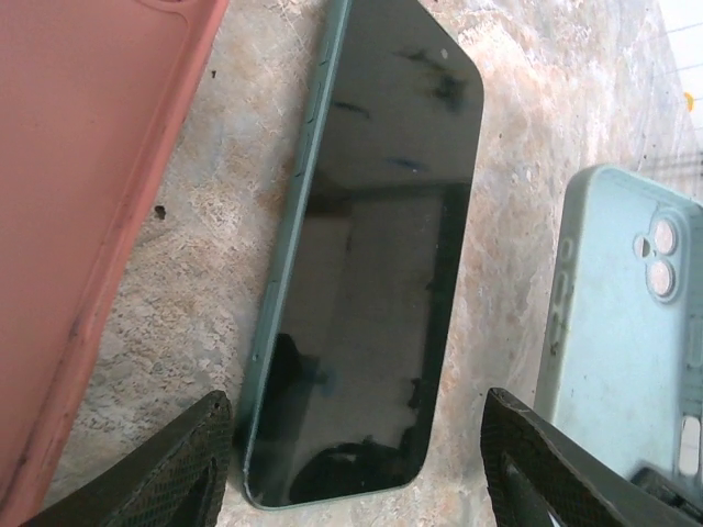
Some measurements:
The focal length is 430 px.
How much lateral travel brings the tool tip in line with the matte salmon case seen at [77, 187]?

Left by 0.048 m.

